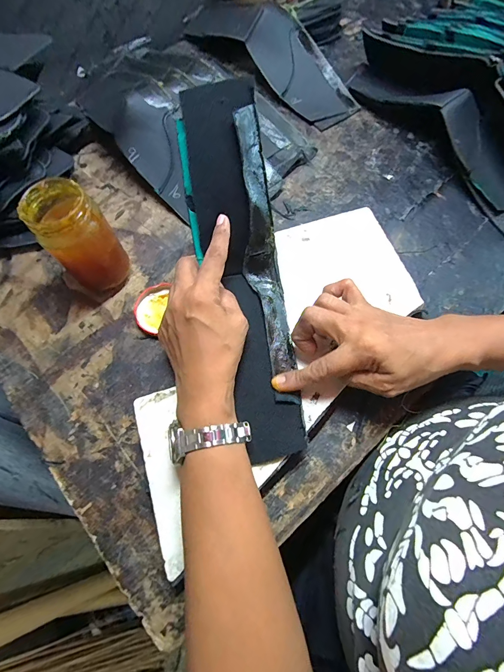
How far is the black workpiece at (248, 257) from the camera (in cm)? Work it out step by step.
Edges: (210, 84), (268, 464)
True span ~ 35.0 cm
Span in pixels = sqrt((268 - 210)**2 + (464 - 84)**2) = 384 px
Focal length ~ 330 px
Distance = focal length * true span / span in pixels = 330 * 35.0 / 384 = 30.1 cm
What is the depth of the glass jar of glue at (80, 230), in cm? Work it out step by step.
Edges: (33, 185), (121, 287)
True span ~ 13.4 cm
Span in pixels = sqrt((121 - 33)**2 + (287 - 185)**2) = 135 px
Distance = focal length * true span / span in pixels = 330 * 13.4 / 135 = 32.8 cm
